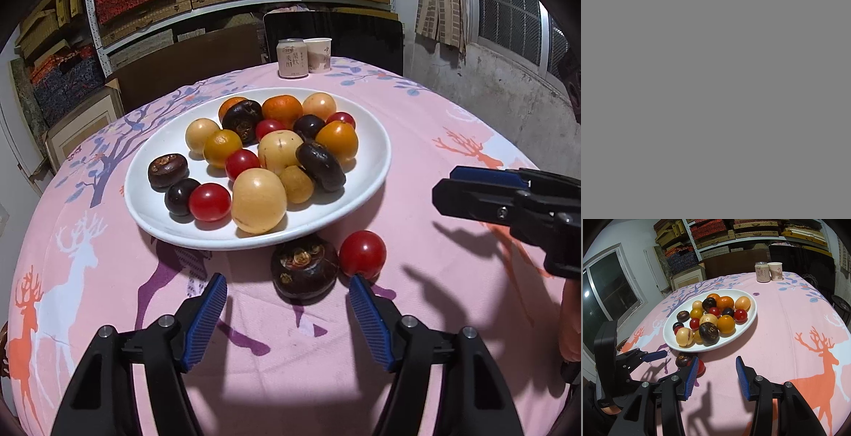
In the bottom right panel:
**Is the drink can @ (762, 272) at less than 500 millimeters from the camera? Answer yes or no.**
Yes.

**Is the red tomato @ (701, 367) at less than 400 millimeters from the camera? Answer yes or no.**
Yes.

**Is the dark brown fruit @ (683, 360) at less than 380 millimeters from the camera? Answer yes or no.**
Yes.

